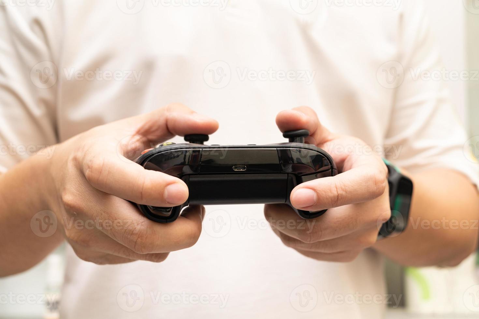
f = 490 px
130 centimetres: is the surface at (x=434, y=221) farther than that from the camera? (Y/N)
N

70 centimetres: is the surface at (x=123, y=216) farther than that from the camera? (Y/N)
N

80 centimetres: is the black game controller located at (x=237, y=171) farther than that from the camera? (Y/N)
N

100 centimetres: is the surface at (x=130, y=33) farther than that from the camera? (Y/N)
N

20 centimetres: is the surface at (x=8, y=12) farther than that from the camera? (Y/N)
Y

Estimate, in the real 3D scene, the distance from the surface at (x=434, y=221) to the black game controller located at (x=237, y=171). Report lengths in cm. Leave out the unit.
29.1

